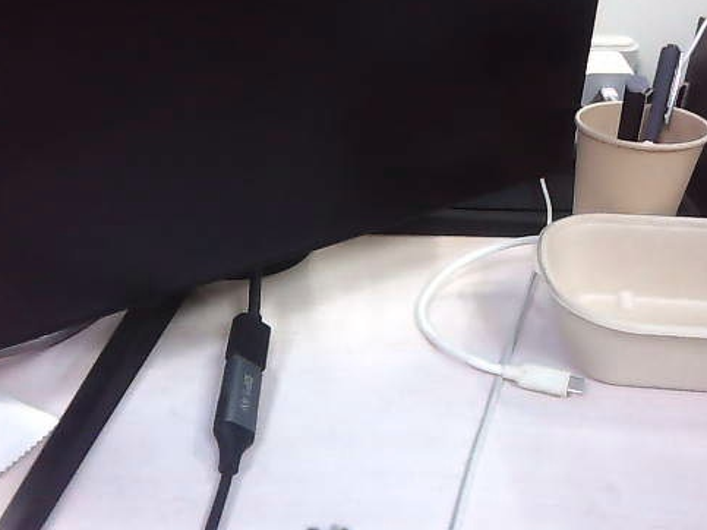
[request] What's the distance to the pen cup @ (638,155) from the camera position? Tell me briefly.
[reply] That's 36.2 centimetres.
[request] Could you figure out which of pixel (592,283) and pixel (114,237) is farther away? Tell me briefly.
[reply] Pixel (592,283), by depth.
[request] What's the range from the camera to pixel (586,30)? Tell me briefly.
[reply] Somewhere near 37.5 centimetres.
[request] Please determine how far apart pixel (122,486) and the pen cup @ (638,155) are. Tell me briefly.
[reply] Estimated: 30.7 centimetres.
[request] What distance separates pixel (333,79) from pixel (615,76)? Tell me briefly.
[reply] I get 27.4 centimetres.
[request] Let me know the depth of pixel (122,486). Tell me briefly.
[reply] Estimated at 28.3 centimetres.
